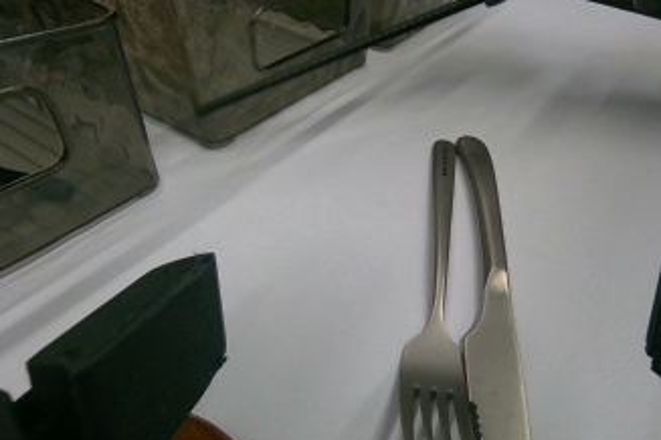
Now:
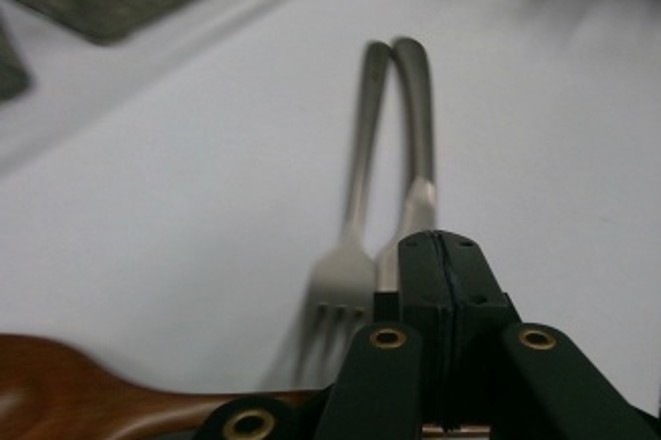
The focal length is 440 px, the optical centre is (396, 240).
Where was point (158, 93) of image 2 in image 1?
[259, 190]
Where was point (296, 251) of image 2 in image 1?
[386, 334]
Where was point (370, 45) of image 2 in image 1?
[438, 144]
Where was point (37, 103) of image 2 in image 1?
[161, 200]
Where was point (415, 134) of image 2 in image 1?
[485, 225]
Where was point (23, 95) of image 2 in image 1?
[151, 194]
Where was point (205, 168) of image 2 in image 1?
[302, 257]
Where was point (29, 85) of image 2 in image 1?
[156, 185]
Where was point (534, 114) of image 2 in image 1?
[591, 204]
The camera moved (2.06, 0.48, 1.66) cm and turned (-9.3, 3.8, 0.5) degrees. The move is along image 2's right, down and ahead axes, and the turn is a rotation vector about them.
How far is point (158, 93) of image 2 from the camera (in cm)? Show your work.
Match in image 1: (259, 190)
Lens distortion: small
Corrected for the turn = (259, 190) rotated by (9.3, -3.8, -0.5) degrees = (220, 115)
Disparity in x = 220 - 158 = 62 px
Pixels from centre = 220 - 396 = -176 px
Depth = (focal length * move right - pixels from centre * move ahead) / disparity = (440 * 2.06 - (-176) * 1.66) / 62 = (906.4 - (-292.16)) / 62 = 1198.56 / 62 = 19.3 cm
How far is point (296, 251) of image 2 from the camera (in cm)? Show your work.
Match in image 1: (386, 334)
Lens distortion: small
Corrected for the turn = (386, 334) rotated by (9.3, -3.8, -0.5) degrees = (358, 262)
Disparity in x = 358 - 296 = 62 px
Pixels from centre = 358 - 396 = -38 px
Depth = (focal length * move right - pixels from centre * move ahead) / disparity = (440 * 2.06 - (-38) * 1.66) / 62 = (906.4 - (-63.08)) / 62 = 969.48 / 62 = 15.6 cm
